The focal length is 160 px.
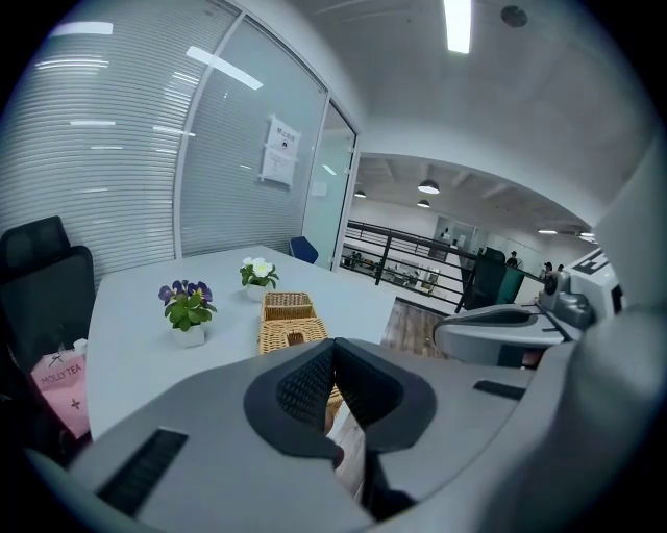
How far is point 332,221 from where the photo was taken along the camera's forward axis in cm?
223.8

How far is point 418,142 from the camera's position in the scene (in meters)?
1.758

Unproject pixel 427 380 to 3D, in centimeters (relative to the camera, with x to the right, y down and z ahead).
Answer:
(3.5, 4.3, 4.5)

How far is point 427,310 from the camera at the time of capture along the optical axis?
2242mm

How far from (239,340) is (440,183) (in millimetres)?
4973

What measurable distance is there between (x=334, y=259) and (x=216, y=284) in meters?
2.109

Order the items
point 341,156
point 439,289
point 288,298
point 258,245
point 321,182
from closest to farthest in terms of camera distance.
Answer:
point 288,298
point 258,245
point 321,182
point 341,156
point 439,289

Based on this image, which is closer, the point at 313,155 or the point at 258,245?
the point at 258,245

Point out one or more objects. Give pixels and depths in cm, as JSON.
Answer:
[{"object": "wicker box", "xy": [289, 312], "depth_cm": 37.6}]

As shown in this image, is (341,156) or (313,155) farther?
(341,156)

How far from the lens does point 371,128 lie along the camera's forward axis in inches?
79.06

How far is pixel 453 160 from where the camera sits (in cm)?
159.2

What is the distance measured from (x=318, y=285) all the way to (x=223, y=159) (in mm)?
905

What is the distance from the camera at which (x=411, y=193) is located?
3.860 m

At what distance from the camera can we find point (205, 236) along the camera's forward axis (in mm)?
769

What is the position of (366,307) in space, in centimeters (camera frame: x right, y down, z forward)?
(12.9, 16.8, 57.9)

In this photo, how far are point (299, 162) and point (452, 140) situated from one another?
2.147m

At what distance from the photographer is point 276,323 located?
292 mm
